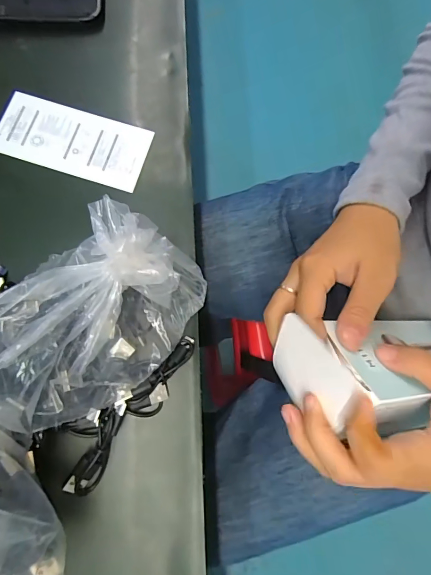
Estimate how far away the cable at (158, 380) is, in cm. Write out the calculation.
Edge pixels: (192, 337), (123, 414)
Physical size ≈ 6.8 cm
Size in the image = √((192 − 123)² + (414 − 337)²) = 103 px
Focal length ≈ 380 px
Depth = focal length × physical size ÷ size in the image = 380 × 6.8 ÷ 103 = 25.1 cm
